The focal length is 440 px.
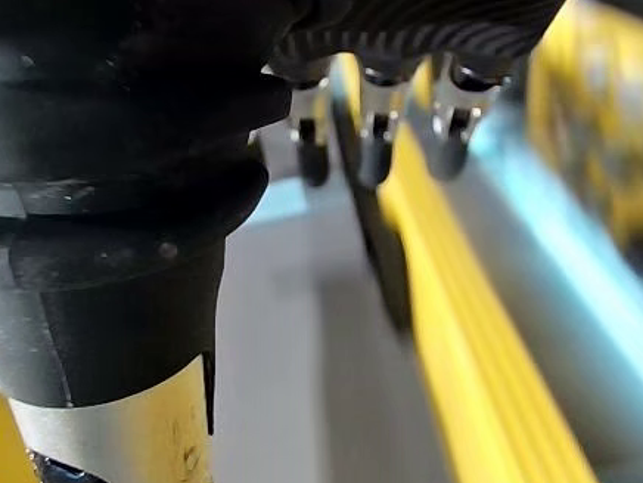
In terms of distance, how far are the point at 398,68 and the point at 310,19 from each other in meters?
0.102

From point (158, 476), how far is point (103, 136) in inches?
2.90

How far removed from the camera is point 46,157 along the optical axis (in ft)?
0.160

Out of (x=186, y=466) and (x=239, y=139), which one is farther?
(x=186, y=466)

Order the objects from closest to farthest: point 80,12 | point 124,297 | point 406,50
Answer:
1. point 80,12
2. point 124,297
3. point 406,50

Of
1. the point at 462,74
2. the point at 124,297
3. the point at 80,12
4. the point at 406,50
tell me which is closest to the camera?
the point at 80,12

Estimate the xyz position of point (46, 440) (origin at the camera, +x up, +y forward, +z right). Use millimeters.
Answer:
(-35, 80, -49)

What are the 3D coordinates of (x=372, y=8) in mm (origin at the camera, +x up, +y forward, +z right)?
(43, 81, 9)

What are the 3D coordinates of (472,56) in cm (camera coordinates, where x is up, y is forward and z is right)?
(5.1, 12.3, 4.2)

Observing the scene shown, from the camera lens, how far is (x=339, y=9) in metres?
0.065

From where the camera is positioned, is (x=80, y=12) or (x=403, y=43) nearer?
(x=80, y=12)

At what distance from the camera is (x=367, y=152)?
213 mm

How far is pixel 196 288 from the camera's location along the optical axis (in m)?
0.077

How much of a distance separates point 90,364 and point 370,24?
0.261ft

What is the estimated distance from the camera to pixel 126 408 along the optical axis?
80 millimetres

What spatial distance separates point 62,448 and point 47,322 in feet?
0.095

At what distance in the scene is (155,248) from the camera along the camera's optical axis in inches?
2.38

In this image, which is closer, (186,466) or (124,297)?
(124,297)

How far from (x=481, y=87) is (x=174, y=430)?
0.140 meters

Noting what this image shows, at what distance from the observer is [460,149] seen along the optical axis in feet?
0.609

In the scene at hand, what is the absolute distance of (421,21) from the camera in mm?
86

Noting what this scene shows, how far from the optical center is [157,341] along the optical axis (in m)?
0.077
